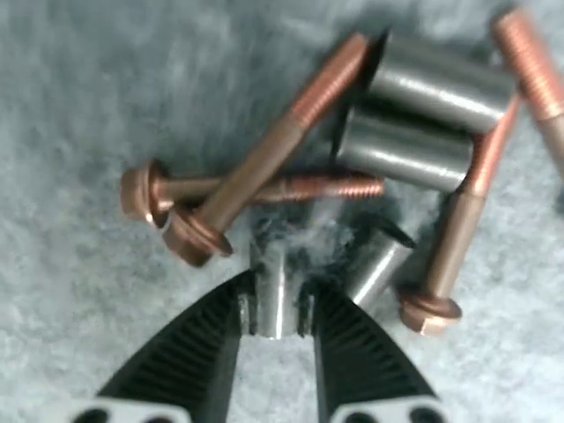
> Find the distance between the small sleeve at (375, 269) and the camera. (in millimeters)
roughly 119 mm
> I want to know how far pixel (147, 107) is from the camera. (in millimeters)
roughly 110 mm
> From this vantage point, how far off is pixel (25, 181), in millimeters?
roughly 119 mm
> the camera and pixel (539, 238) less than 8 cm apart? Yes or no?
no
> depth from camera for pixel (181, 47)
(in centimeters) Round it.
roughly 10 cm
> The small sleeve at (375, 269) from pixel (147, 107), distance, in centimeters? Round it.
roughly 8 cm
